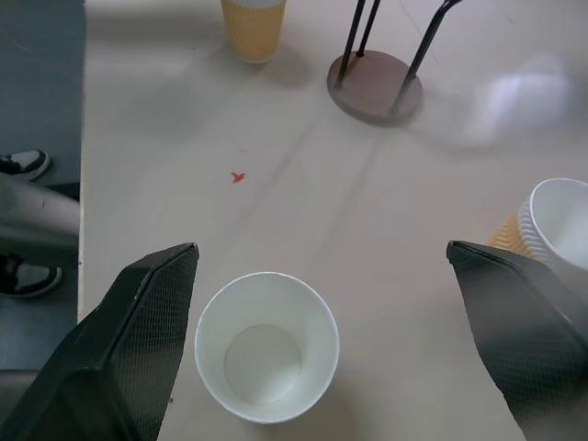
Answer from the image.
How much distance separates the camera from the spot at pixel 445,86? 40.9 centimetres
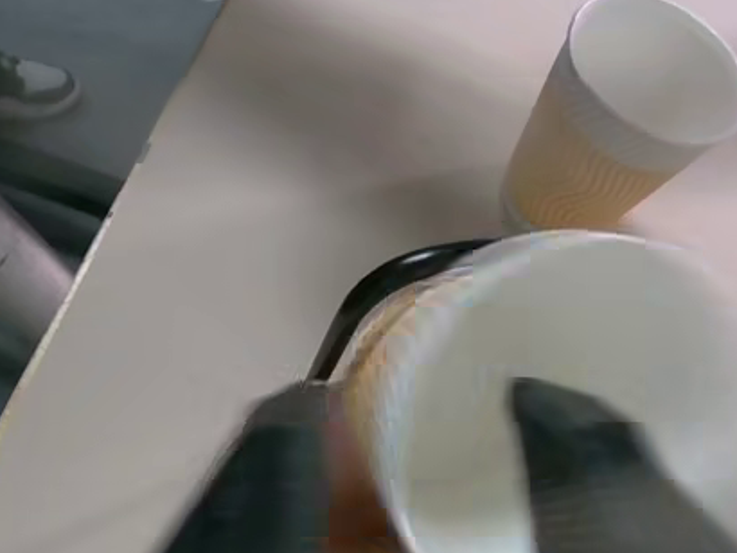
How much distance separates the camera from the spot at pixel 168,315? 26.2 centimetres
